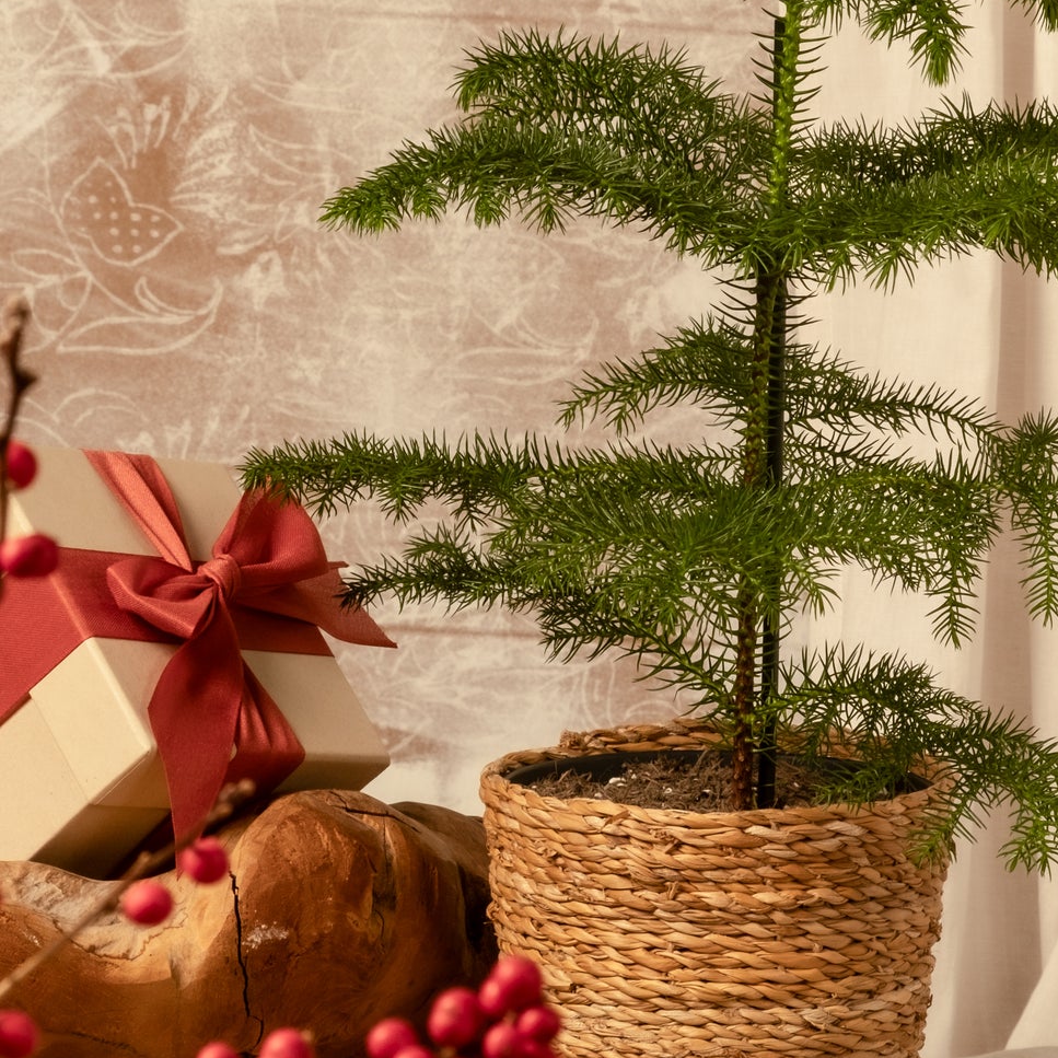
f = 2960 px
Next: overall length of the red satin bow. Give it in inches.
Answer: 5.5 inches
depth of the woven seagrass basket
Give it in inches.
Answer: 42.2 inches
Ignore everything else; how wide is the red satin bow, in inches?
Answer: 3.7 inches
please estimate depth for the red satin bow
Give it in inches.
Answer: 44.6 inches
